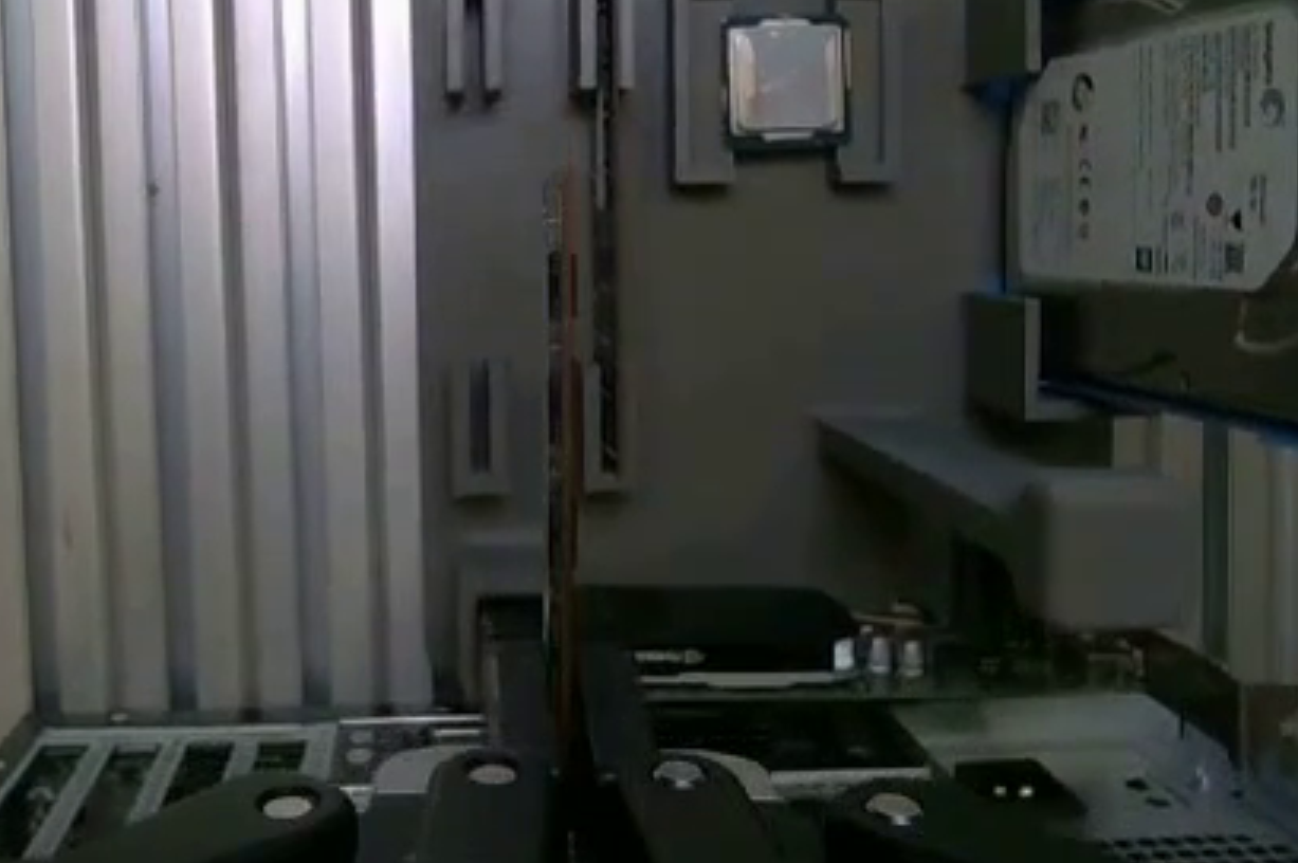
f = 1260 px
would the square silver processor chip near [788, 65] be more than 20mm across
yes
